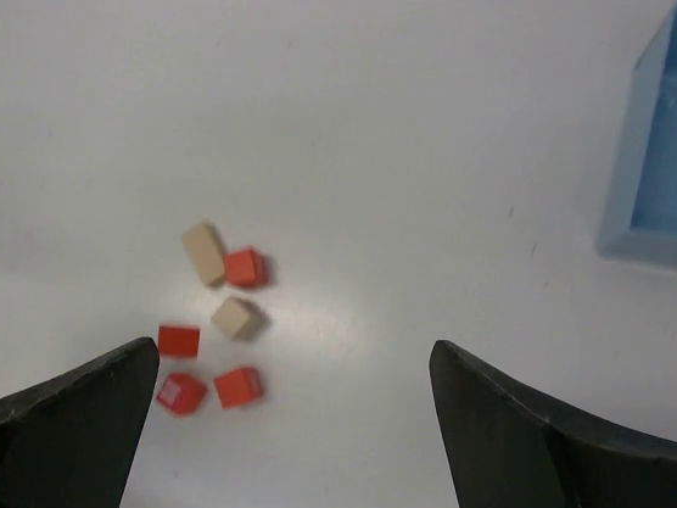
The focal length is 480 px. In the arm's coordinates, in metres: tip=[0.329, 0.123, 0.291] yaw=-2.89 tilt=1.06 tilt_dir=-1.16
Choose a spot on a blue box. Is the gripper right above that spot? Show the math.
Blue box: at (628, 158)
Where the gripper would land: (391, 362)
Error right in the image: about 0.178 m
Error up in the image: about 0.142 m
Image right, in the arm's axes = (cos(yaw), sin(yaw)) = (cos(-2.89), sin(-2.89)) = (-0.969, -0.249)
Image up, in the arm's axes = (-sin(yaw), cos(yaw)) = (0.249, -0.969)
Move = error right * image right + error up * image up = 0.178 * (-0.969, -0.249) + 0.142 * (0.249, -0.969) = (-0.137, -0.182) m
Target = tip + move = (0.329, 0.123) + (-0.137, -0.182) = (0.192, -0.059) m
Length of the move = sqrt((-0.137)^2 + (-0.182)^2) = 0.228 m
Lined up (within 0.02 m)? 0.228 >= 0.02, so no
